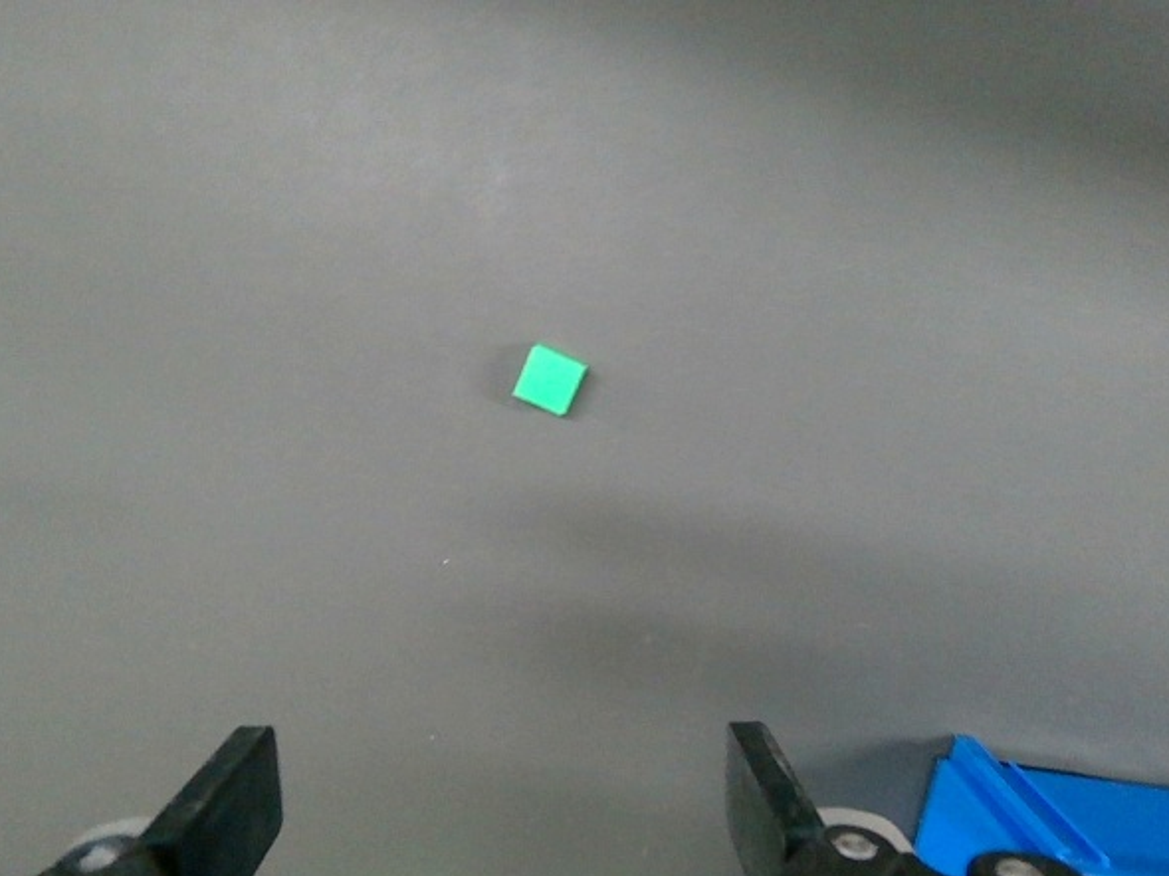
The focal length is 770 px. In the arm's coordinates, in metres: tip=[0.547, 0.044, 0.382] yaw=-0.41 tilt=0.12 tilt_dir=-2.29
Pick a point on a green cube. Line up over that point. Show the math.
Green cube: at (549, 381)
Going straight down, the gripper lands at: (557, 465)
Offset right in the image ≈ -0.003 m
Offset up in the image ≈ 0.061 m
Image right, in the arm's axes = (cos(yaw), sin(yaw)) = (cos(-0.41), sin(-0.41)) = (0.917, -0.399)
Image up, in the arm's axes = (-sin(yaw), cos(yaw)) = (0.399, 0.917)
Move = offset right × image right + offset up × image up = -0.003 × (0.917, -0.399) + 0.061 × (0.399, 0.917) = (0.022, 0.057) m
New position = tip + move = (0.547, 0.044) + (0.022, 0.057) = (0.569, 0.101) m
Length of the move = √(0.022² + 0.057²) = 0.061 m
Lined up before moving (within 0.02 m)? 0.061 ≥ 0.02, so no
